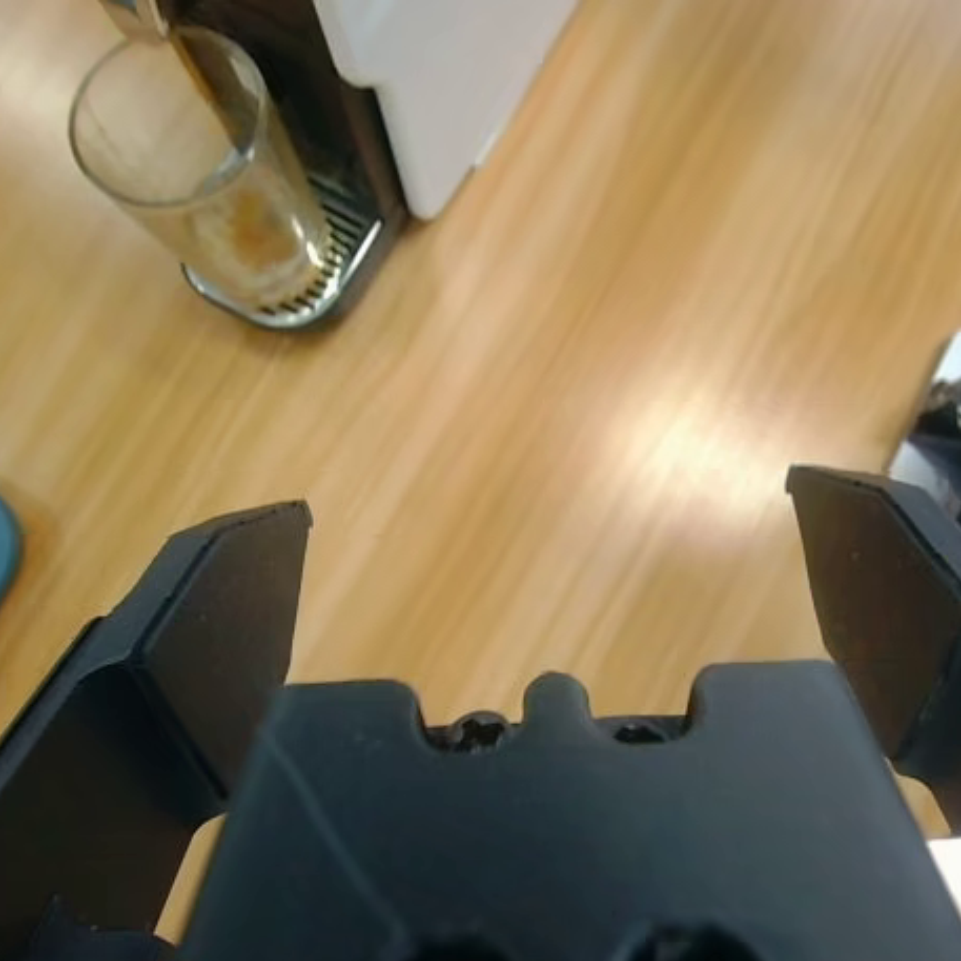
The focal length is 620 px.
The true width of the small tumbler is 6.4 cm.
